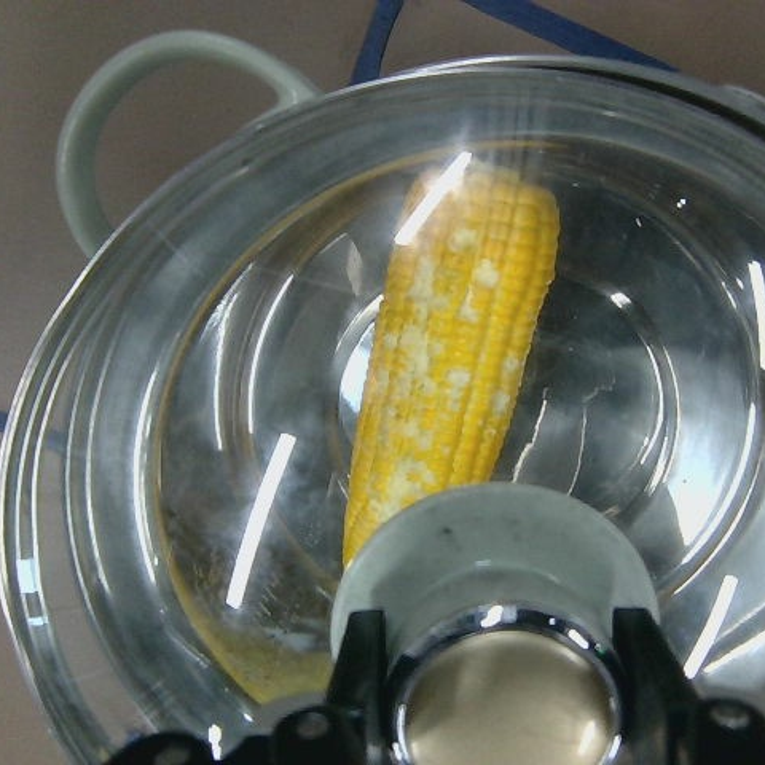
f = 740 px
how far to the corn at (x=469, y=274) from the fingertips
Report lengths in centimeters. I'd put it at 10.6 centimeters.
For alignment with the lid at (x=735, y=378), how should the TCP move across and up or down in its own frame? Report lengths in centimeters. The sideways and vertical offset from the gripper's axis to the lid at (x=735, y=378) is 9.1 centimeters to the right and 4.7 centimeters up.
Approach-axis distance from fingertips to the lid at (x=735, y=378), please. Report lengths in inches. Close to 4.3 inches.
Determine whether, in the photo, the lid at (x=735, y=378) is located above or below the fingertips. In the photo, the lid at (x=735, y=378) is above the fingertips.
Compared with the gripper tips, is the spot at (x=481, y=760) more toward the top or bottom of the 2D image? The spot at (x=481, y=760) is nearer the bottom of the 2D image than the gripper tips.
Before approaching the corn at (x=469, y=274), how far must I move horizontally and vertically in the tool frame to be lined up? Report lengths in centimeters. Shift 0.4 centimeters to the left and 8.2 centimeters up.
